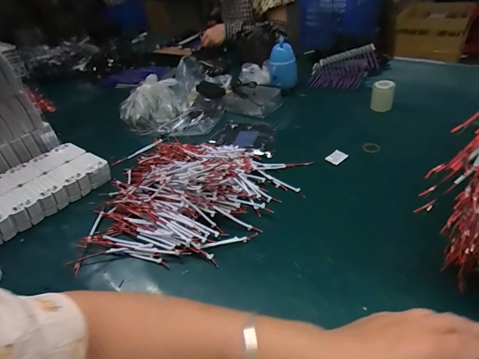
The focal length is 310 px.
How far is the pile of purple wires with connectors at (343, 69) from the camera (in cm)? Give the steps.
Opposite edges: (307, 83), (377, 62)
Physical size ≈ 22.6 cm
Apparent size = √((377 - 307)² + (83 - 62)²) = 73 px
Distance from the camera = focal length · physical size / apparent size = 310 · 22.6 / 73 = 96.0 cm
